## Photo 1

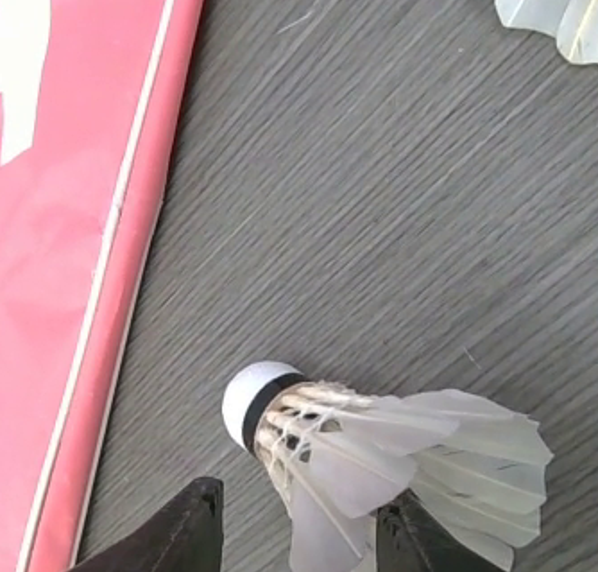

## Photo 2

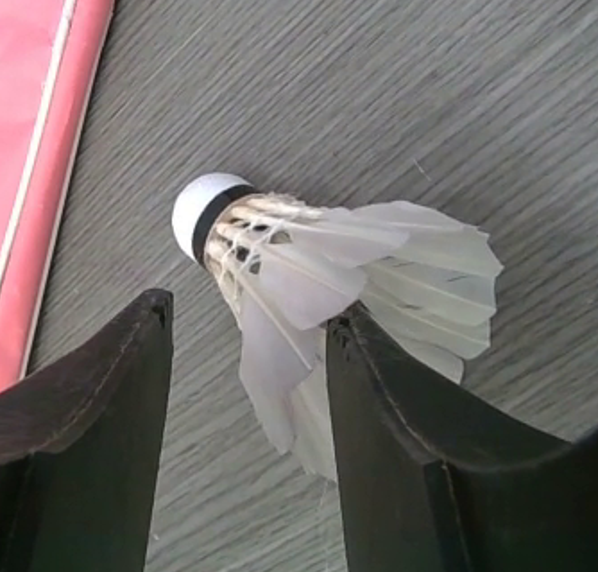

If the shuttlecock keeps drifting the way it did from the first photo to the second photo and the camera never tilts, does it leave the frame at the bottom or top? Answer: Top
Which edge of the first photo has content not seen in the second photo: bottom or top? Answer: Top
